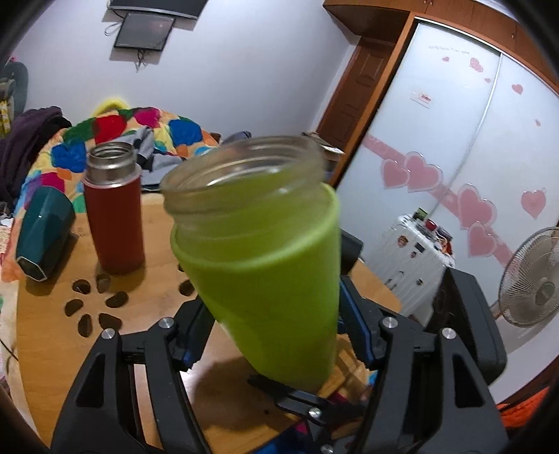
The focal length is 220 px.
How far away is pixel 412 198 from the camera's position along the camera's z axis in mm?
1191

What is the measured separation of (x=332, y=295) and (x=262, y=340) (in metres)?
0.03

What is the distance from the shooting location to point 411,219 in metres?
0.88

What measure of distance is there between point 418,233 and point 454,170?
60.0cm

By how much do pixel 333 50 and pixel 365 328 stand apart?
2771mm

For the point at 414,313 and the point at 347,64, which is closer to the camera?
the point at 414,313

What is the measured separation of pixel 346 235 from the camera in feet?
0.97

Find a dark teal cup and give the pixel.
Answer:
(44, 234)

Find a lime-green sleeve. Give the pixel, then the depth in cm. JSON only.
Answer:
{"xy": [265, 265], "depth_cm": 5.3}

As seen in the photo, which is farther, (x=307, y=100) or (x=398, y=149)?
(x=307, y=100)

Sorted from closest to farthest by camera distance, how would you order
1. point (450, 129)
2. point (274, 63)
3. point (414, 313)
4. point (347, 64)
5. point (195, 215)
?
1. point (195, 215)
2. point (414, 313)
3. point (450, 129)
4. point (274, 63)
5. point (347, 64)

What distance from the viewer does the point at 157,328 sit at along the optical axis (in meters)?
0.06

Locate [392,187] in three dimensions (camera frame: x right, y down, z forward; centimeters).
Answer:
(76.0, -26.4, 129.8)

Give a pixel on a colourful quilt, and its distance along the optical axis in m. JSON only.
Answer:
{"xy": [133, 129], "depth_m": 0.564}

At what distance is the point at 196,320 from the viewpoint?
74 millimetres

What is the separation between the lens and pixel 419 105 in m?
1.04

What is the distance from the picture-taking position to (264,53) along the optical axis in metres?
1.51

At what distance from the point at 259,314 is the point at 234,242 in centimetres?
2.8

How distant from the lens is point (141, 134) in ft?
1.81

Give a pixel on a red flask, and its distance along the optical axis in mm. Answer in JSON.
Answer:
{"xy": [114, 210], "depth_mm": 140}

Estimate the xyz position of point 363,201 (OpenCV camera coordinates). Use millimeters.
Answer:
(612, -180, 1476)
